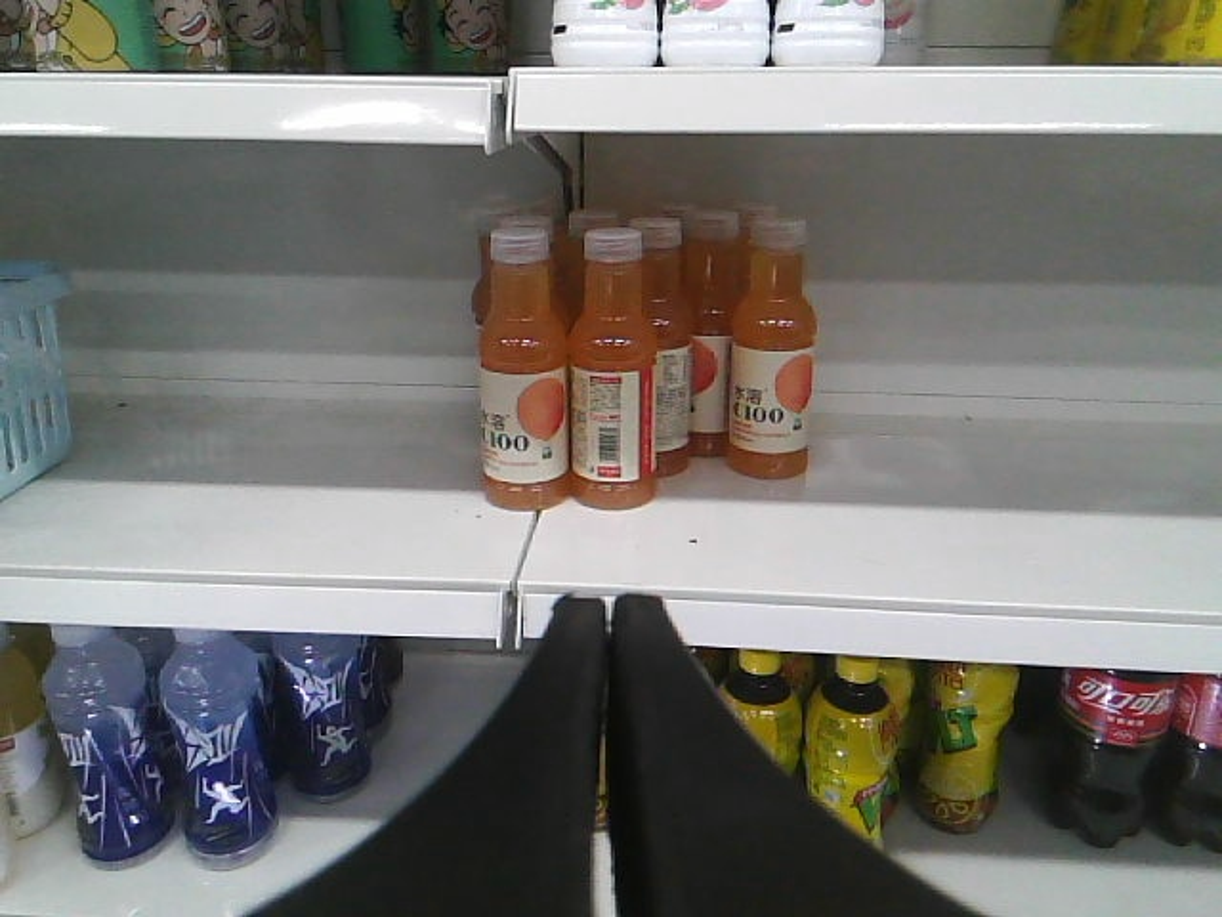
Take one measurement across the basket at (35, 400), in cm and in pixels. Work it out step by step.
True size ≈ 16.5 cm
Edges: (35, 262), (35, 476)
Size in the image = 476 - 262 = 214 px
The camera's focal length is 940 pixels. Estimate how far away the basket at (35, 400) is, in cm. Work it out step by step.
Depth = focal length * true size / size in the image = 940 * 16.5 / 214 = 72.5 cm
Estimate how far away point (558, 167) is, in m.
0.819
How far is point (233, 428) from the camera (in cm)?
84.1
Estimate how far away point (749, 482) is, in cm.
73.3
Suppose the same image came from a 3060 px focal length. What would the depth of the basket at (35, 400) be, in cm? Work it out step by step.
Depth = focal length * true size / size in the image = 3060 * 16.5 / 214 = 235.9 cm
